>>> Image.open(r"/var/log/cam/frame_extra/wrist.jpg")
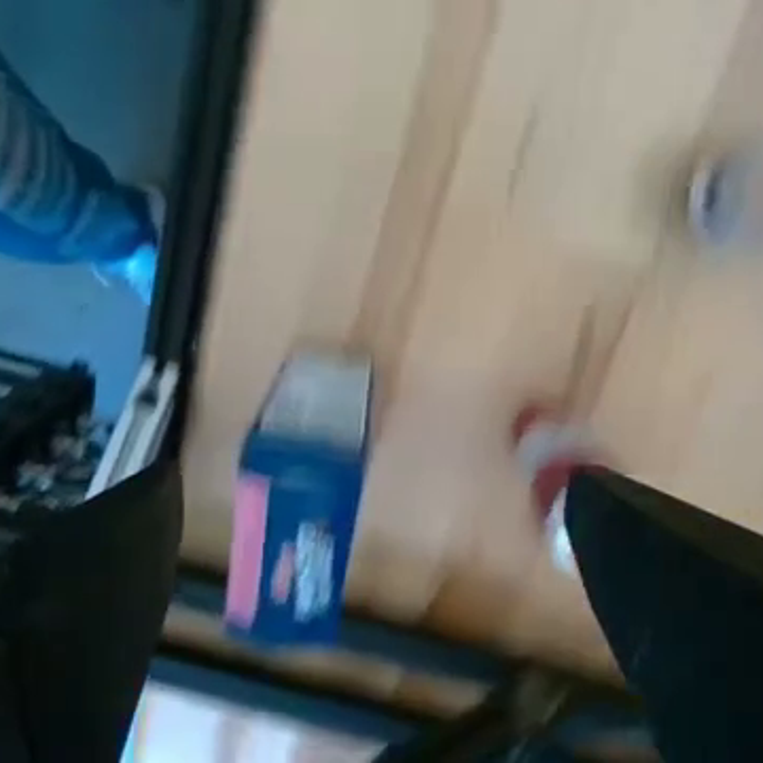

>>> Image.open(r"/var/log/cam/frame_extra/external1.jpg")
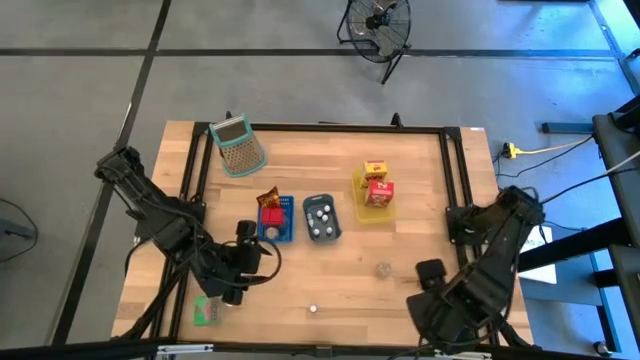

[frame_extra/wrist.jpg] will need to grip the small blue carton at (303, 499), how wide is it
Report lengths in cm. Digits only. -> 3.9
